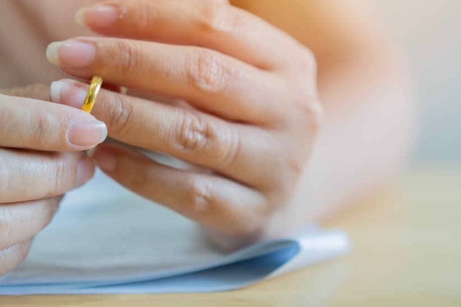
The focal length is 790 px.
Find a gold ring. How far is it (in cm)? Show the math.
Location: (92, 93)
Edge pixels: (85, 111), (98, 76)
Size in pixels = sqrt((98 - 85)^2 + (111 - 76)^2) = 37 px
Real size: about 1.3 cm
Depth = focal length * real size / size in pixels = 790 * 1.3 / 37 = 27.8 cm
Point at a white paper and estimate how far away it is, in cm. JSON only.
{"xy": [145, 249], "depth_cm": 31.6}
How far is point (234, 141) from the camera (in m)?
0.297
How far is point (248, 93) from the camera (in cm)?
29.6
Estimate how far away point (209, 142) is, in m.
0.291
